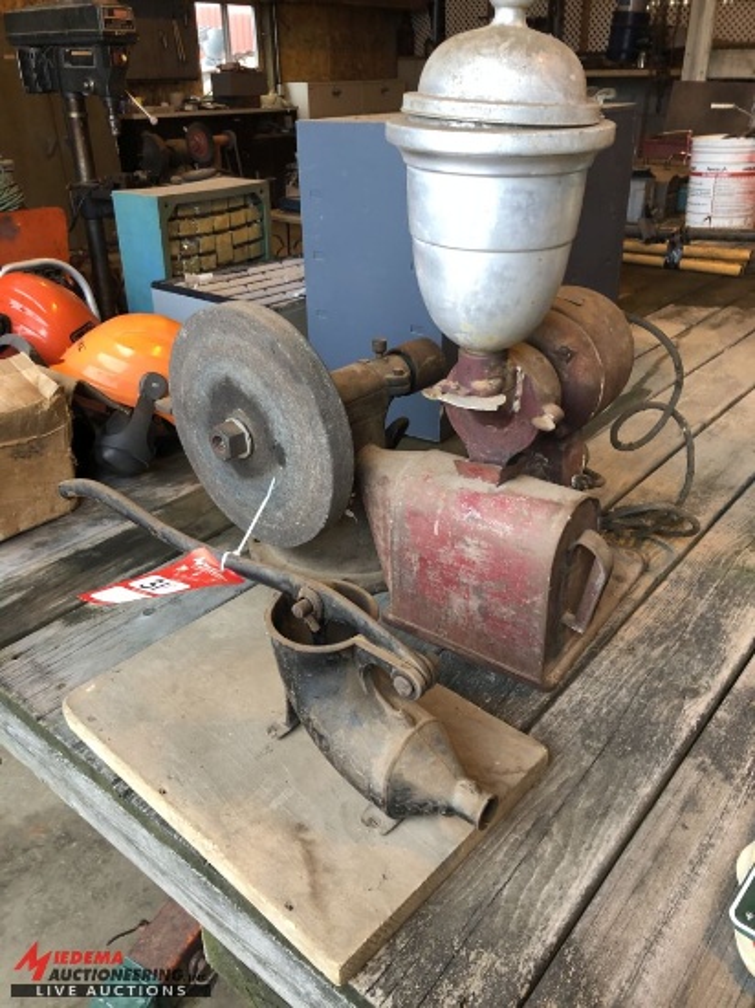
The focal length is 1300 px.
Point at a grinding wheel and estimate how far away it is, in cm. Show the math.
Position in the image: (261, 422)
Edges: (209, 308), (314, 536)
Span in the image = sqrt((314 - 209)**2 + (536 - 308)**2) = 251 px
Physical span ~ 22.7 cm
Depth = focal length * physical span / span in the image = 1300 * 22.7 / 251 = 117.6 cm
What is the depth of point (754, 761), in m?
1.075
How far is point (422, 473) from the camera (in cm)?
115.9
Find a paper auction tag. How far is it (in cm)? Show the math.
Position in the image: (167, 580)
Edges: (81, 598), (231, 570)
Span in the image = sqrt((231 - 81)**2 + (598 - 570)**2) = 153 px
Physical span ~ 12.1 cm
Depth = focal length * physical span / span in the image = 1300 * 12.1 / 153 = 102.8 cm
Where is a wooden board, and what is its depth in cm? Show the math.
Position in the image: (281, 787)
Edges: (94, 680), (442, 878)
Span in the image = sqrt((442 - 94)**2 + (878 - 680)**2) = 400 px
Physical span ~ 31.9 cm
Depth = focal length * physical span / span in the image = 1300 * 31.9 / 400 = 103.7 cm
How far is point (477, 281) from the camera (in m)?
1.027
